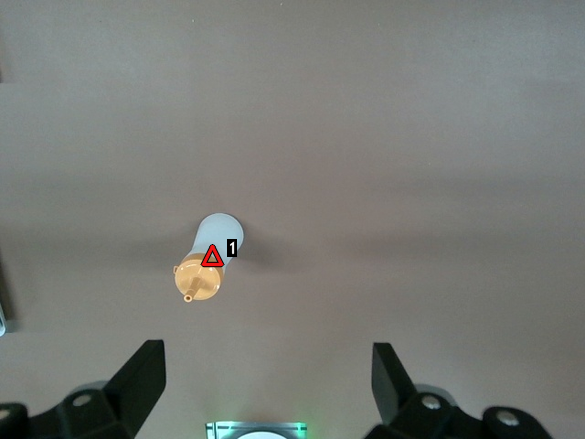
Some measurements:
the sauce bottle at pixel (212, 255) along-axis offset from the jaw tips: 26.1 cm
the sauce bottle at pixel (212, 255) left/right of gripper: Left
